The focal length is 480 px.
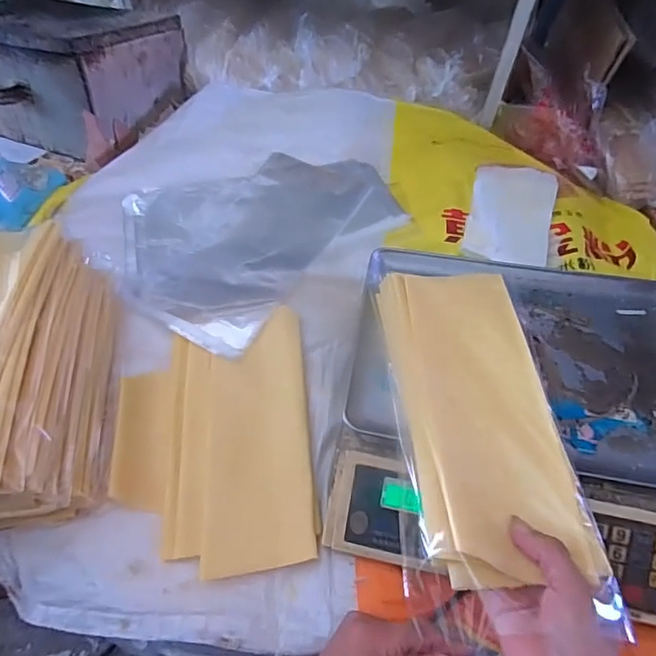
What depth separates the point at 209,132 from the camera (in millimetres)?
807

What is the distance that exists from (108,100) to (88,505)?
65.7 cm

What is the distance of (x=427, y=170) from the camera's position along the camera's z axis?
0.77m

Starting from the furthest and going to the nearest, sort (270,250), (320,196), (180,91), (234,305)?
(180,91)
(320,196)
(270,250)
(234,305)

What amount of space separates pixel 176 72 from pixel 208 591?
0.88m

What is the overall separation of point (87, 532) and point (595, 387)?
50.6 cm

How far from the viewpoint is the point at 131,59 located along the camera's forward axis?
2.614 feet

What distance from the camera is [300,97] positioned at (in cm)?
86.1

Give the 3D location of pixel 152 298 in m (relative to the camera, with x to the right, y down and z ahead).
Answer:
(-0.222, -0.038, 0.597)

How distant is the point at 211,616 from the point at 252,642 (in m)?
0.04

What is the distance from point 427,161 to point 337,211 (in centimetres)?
19.1

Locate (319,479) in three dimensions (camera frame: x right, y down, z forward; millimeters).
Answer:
(-10, 157, 505)

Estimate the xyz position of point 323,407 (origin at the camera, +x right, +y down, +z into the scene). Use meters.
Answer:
(-0.006, 0.089, 0.543)

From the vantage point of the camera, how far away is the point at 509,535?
0.34 metres

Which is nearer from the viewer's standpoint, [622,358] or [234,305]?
[622,358]

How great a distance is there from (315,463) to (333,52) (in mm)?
760

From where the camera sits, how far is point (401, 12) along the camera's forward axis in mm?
1009

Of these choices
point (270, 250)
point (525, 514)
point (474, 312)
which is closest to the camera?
point (525, 514)

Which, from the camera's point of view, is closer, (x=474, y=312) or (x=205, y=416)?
(x=474, y=312)

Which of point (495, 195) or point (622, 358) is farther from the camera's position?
point (495, 195)

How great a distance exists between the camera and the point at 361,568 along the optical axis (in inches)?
18.06

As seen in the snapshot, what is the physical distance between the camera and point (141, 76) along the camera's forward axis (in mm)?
829

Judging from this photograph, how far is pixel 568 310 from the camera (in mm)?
525
